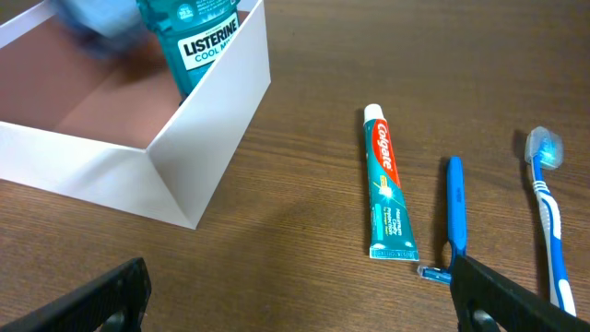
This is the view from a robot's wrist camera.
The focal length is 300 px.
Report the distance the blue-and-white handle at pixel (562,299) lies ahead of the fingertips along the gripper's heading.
Still 2.5 in.
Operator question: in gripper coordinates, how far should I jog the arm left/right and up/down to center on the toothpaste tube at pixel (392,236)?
It's 2.8 in right and 2.5 in down.
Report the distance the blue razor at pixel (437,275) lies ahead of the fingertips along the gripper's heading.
Still 3.0 in.
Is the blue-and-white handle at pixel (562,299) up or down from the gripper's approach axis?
It's down.
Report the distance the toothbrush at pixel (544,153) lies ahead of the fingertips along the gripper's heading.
Still 6.4 in.
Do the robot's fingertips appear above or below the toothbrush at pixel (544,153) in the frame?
In the frame, the robot's fingertips are below the toothbrush at pixel (544,153).
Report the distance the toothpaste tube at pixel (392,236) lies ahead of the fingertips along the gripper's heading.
Still 3.9 in.
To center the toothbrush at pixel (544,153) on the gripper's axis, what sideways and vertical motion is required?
It's 8.4 in right and 1.0 in down in the gripper's frame.
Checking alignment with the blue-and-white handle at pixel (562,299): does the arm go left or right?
It's right for the blue-and-white handle at pixel (562,299).
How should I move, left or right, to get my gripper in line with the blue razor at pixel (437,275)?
My answer: right.
